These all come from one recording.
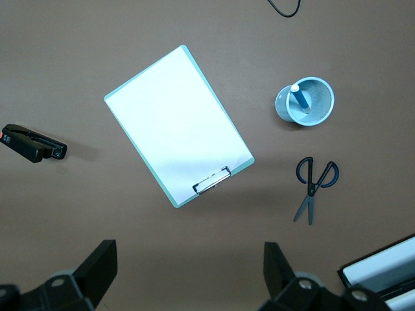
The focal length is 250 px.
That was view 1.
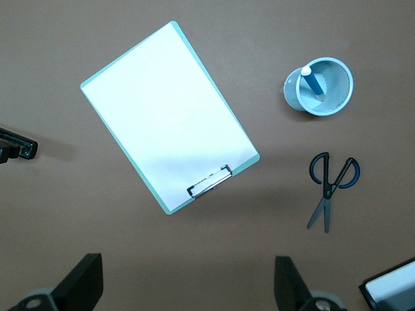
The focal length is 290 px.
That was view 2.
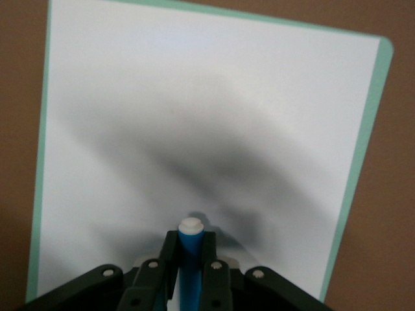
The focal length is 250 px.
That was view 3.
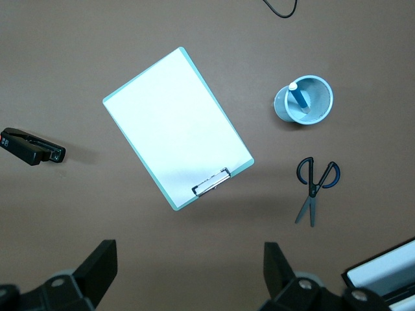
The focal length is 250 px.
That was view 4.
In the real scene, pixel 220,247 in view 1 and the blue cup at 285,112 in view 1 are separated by 0.353 m, point to point.
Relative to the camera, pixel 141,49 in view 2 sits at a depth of 0.551 m.
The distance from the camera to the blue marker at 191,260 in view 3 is 0.147 m.
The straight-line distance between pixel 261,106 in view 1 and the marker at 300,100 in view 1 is 0.096 m.
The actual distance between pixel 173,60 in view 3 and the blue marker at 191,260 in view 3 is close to 0.125 m.
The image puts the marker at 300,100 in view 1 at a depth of 0.491 m.
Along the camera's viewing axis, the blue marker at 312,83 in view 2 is 0.473 m out.
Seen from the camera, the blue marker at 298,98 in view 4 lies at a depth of 0.486 m.
